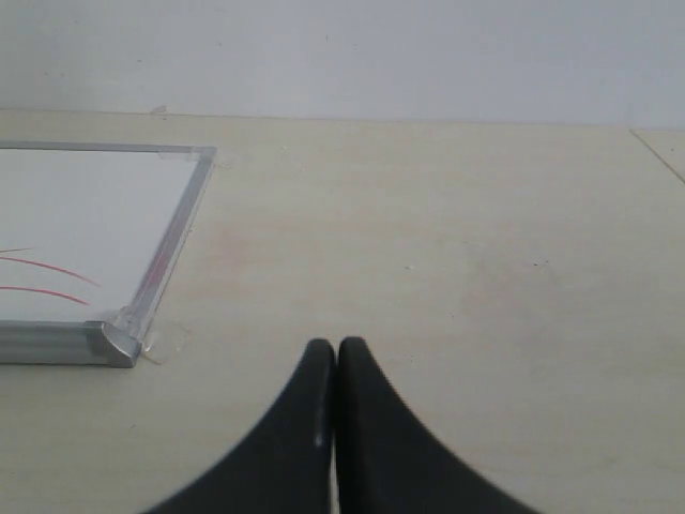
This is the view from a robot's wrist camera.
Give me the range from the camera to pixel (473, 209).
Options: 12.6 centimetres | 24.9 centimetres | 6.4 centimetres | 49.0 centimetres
49.0 centimetres
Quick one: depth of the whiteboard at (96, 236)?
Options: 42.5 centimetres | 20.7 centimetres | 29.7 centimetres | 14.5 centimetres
42.5 centimetres
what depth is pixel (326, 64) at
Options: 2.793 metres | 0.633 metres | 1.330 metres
0.633 metres
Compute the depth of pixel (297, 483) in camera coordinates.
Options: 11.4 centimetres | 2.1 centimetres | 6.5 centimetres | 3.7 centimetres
6.5 centimetres
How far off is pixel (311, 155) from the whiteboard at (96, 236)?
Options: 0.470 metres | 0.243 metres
0.243 metres
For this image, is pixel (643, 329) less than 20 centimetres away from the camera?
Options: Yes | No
No
